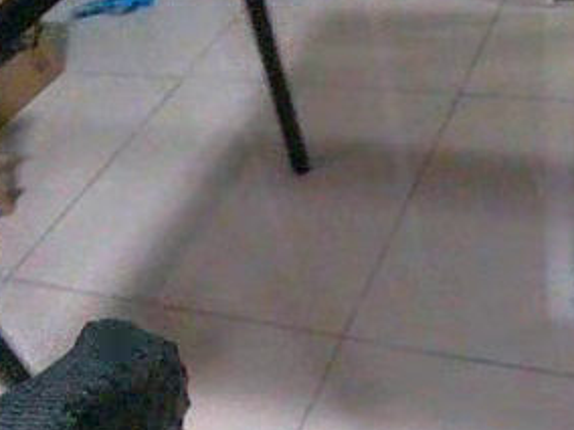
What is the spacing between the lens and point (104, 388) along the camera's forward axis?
0.269 feet

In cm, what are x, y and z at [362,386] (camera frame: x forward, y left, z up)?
(96.2, -9.0, -20.5)

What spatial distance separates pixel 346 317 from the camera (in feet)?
3.44

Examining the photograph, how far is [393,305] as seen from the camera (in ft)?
3.41

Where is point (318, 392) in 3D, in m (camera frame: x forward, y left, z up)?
(0.972, -0.038, -0.214)

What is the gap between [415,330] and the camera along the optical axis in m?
1.00

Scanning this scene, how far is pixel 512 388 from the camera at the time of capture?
2.957 ft

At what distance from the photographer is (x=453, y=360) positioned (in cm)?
95.1

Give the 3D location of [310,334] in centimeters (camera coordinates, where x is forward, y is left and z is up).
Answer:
(104.4, -3.0, -15.3)

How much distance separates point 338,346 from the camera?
1017 millimetres

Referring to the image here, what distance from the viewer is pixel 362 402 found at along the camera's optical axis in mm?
945

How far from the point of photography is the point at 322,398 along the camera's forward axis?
965mm
